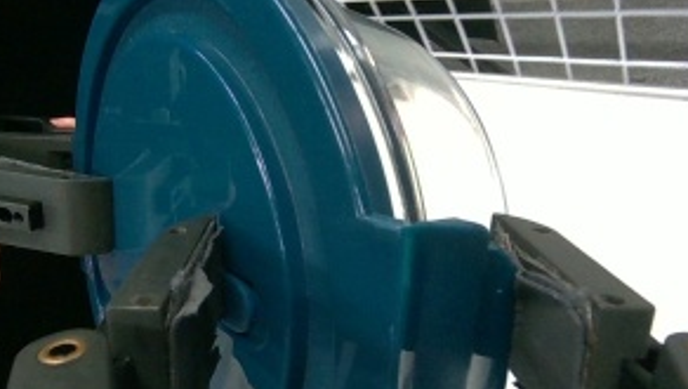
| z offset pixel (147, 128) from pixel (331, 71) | 51 millimeters. |
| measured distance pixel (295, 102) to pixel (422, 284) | 34 millimeters. |
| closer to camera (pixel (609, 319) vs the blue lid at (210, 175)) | Pixel (609, 319). |
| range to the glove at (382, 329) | No glove visible. |
